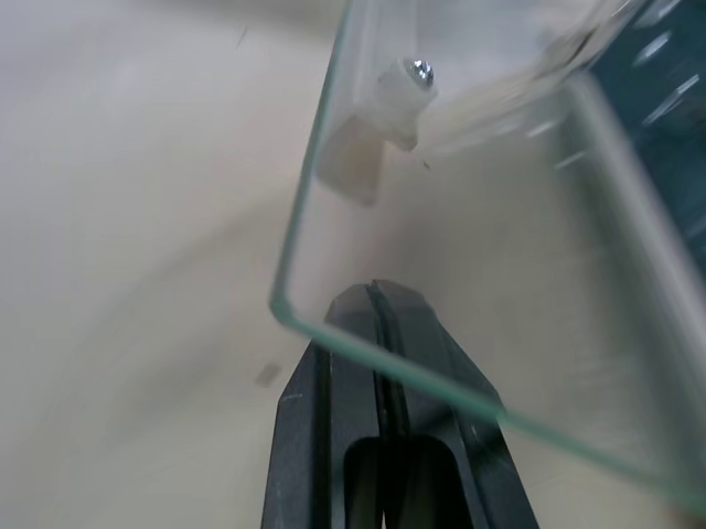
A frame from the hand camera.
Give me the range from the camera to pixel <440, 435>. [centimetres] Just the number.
5.9
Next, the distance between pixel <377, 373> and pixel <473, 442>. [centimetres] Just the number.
1.6
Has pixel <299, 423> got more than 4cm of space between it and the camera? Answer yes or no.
Yes
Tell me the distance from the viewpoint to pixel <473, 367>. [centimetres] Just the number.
6.8
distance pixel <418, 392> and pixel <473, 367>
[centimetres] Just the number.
1.0
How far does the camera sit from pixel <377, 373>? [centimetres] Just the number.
6.6
